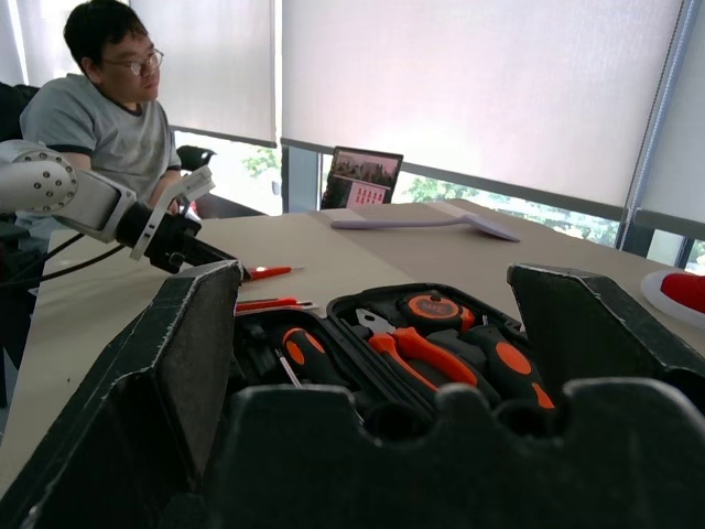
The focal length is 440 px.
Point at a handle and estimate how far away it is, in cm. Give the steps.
Pixel: (304, 349)
Opposite edges: (300, 372), (325, 350)
Size in pixels = √((325 - 300)² + (372 - 350)²) = 33 px
Actual size ≈ 2.4 cm
Distance from the camera = focal length · actual size / size in pixels = 440 · 2.4 / 33 = 32.0 cm
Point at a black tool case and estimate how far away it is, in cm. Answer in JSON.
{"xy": [184, 430], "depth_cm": 6.2}
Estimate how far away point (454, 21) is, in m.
1.111
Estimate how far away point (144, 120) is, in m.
1.215
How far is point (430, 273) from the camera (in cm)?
56.2
